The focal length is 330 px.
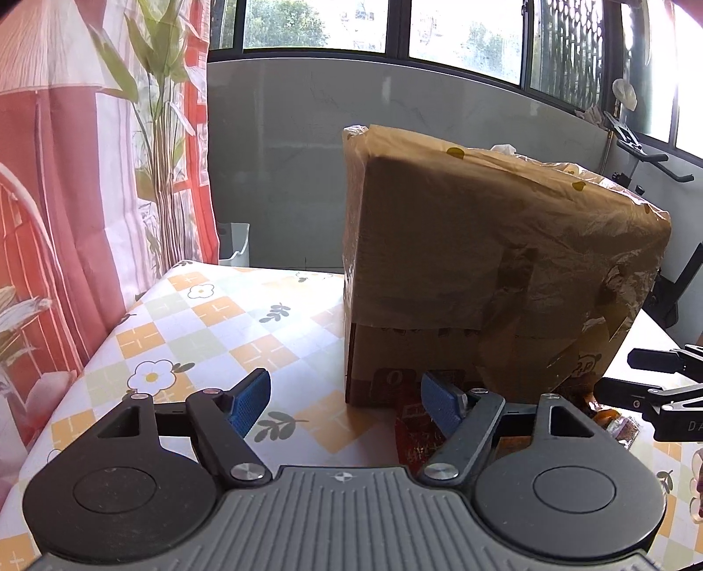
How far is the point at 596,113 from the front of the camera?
1.279 m

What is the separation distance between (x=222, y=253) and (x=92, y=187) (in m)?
0.802

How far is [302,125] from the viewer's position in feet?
4.077

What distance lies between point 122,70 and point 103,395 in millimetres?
421

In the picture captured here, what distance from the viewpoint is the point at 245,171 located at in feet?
4.297

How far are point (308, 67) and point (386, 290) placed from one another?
1311 millimetres

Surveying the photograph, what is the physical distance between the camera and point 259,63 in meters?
1.074

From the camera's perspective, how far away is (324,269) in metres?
1.624

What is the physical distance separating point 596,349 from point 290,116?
52.87 inches

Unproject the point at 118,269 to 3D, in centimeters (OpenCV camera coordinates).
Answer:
(-32.8, -4.1, 39.8)

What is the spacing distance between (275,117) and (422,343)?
4.232 feet

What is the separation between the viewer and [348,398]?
281 mm

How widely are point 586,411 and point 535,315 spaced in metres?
0.156

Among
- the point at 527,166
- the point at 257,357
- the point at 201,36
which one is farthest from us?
the point at 201,36

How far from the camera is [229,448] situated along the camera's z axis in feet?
0.222

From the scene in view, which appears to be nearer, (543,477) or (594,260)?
(543,477)

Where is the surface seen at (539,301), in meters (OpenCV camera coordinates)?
(0.149, 0.003, 0.219)

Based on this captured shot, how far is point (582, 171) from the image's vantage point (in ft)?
1.025

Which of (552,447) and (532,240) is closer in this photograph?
(552,447)

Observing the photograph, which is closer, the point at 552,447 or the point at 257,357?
the point at 552,447

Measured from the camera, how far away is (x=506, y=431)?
0.088m

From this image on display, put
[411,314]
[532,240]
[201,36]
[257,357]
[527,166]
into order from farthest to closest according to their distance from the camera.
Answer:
[201,36], [257,357], [411,314], [532,240], [527,166]

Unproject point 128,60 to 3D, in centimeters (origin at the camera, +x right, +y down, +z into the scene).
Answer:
(-30.7, -33.9, 29.8)
